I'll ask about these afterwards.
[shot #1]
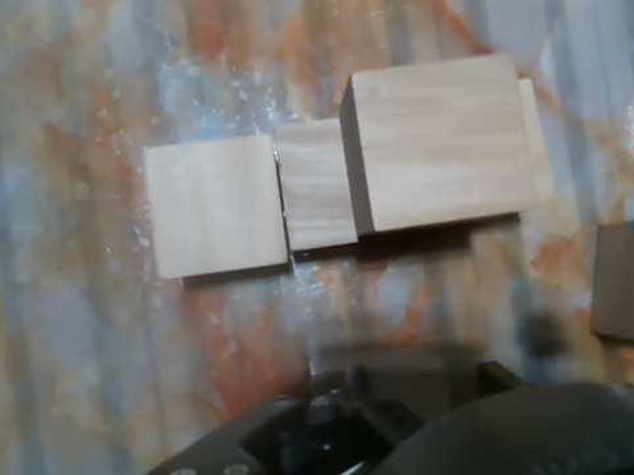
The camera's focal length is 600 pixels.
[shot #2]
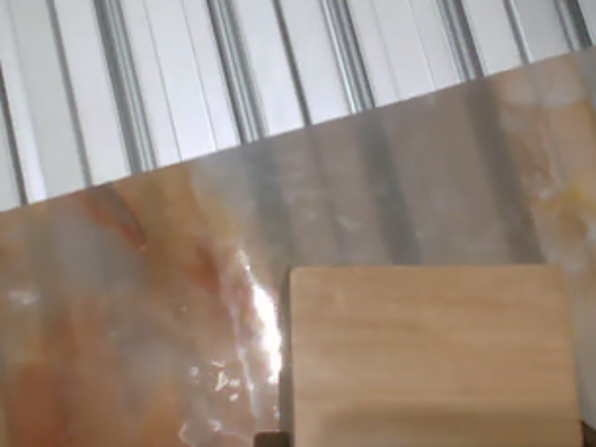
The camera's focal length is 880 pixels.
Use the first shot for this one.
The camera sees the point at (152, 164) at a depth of 26.9 centimetres.
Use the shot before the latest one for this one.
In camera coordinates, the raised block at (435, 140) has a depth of 21.6 centimetres.
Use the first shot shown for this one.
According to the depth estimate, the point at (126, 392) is 31.9 centimetres from the camera.
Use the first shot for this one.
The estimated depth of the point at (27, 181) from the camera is 32.3 centimetres.
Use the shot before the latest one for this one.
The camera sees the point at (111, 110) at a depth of 32.7 centimetres.
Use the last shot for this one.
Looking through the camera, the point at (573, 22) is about 36.2 centimetres away.
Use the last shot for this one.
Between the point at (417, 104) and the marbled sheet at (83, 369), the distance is 16.6 centimetres.
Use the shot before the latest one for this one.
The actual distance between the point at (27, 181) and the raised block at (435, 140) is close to 22.5 centimetres.
